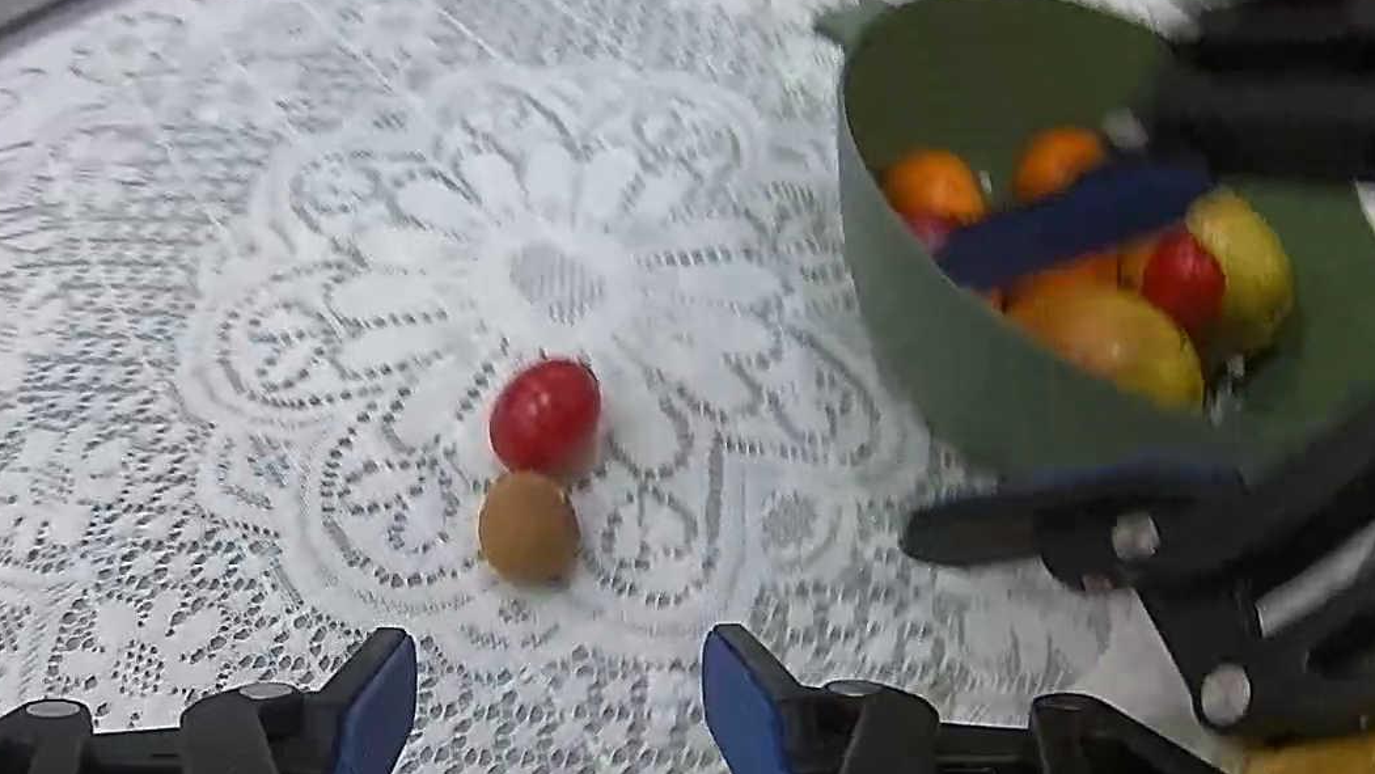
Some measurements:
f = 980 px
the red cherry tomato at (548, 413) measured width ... 3 cm
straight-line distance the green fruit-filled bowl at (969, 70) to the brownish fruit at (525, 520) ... 23 cm
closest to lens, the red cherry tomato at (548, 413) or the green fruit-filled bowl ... the red cherry tomato
